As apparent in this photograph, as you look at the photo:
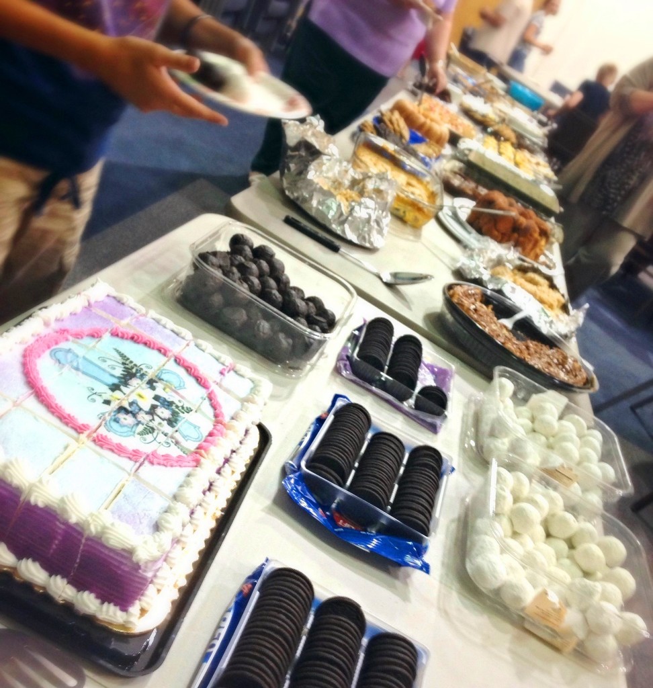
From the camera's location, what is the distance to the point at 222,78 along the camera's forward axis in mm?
727

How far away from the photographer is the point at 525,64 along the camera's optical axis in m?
7.78

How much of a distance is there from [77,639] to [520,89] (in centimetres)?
514

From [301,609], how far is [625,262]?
16.9 ft

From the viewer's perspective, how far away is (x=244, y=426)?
0.70 m

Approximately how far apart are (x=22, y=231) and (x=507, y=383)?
0.89 m

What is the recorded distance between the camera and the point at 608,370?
12.6 feet

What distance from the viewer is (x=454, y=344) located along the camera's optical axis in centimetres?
131

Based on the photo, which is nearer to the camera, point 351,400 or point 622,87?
point 351,400

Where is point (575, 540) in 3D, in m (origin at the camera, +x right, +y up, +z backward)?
(0.40, -0.32, -0.93)

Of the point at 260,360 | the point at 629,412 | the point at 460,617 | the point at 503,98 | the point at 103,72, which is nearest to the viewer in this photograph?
the point at 103,72

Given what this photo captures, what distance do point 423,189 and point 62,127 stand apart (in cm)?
125

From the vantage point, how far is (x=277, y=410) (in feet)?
2.93

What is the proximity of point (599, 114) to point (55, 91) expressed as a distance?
4.84 meters

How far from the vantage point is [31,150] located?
0.70 m

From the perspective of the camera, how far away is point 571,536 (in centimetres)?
94

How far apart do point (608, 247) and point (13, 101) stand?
9.42 feet

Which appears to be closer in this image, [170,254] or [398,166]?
[170,254]

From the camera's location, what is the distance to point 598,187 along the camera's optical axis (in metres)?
2.81

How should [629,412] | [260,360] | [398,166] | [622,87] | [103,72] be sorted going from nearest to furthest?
[103,72] < [260,360] < [398,166] < [622,87] < [629,412]

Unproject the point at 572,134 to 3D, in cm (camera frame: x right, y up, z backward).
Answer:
(186, 159, -439)

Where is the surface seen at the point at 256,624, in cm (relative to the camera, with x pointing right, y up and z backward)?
(-7, -28, -58)

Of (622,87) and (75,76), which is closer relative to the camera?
(75,76)
